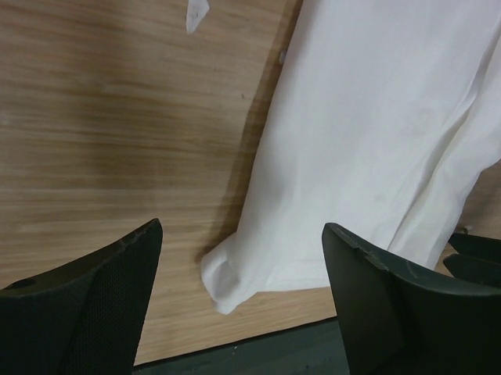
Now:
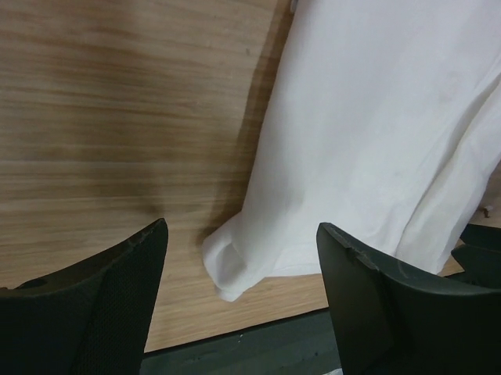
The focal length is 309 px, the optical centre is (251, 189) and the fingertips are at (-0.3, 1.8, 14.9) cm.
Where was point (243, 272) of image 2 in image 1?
[237, 287]
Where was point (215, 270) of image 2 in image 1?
[212, 285]
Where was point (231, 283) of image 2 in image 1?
[226, 296]
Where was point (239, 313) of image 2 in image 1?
[234, 326]
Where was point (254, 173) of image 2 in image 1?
[248, 196]
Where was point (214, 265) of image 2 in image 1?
[211, 280]
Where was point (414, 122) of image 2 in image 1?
[392, 152]
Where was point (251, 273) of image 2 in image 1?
[245, 287]
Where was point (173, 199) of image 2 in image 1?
[175, 221]
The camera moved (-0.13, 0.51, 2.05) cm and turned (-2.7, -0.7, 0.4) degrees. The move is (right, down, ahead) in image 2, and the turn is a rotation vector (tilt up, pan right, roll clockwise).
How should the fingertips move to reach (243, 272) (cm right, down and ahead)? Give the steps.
In image 1: (237, 287)
Lens distortion: small
Without the rotation = (237, 287) rotated by (2.7, 0.7, -0.4) degrees = (242, 271)
Shift in x = 242 - 243 = -1 px, too small to triangulate
Depth by eye ≈ 17.5 cm
Right of the camera = (x - centre x) · depth / focal length = (243 - 251) · 17.5 / 309 = -0.5 cm
Down from the camera = (y - centre y) · depth / focal length = (272 - 189) · 17.5 / 309 = 4.7 cm
Offset = (right, down, depth) - fingertips = (-0.5, 4.7, 17.5) - (-0.3, 1.8, 14.9) = (-0.2, 2.9, 2.6) cm
Between the fingers? no
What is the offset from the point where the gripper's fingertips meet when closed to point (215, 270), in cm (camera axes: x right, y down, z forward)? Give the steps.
In image 1: (212, 285)
Lens distortion: small
Without the rotation = (212, 285) rotated by (2.7, 0.7, -0.4) degrees = (217, 269)
Shift in x = 217 - 215 = 2 px, too small to triangulate
Depth by eye ≈ 17.6 cm
Right of the camera = (x - centre x) · depth / focal length = (215 - 251) · 17.6 / 309 = -2.1 cm
Down from the camera = (y - centre y) · depth / focal length = (270 - 189) · 17.6 / 309 = 4.6 cm
Offset = (right, down, depth) - fingertips = (-2.1, 4.6, 17.6) - (-0.3, 1.8, 14.9) = (-1.8, 2.8, 2.7) cm
Between the fingers? no
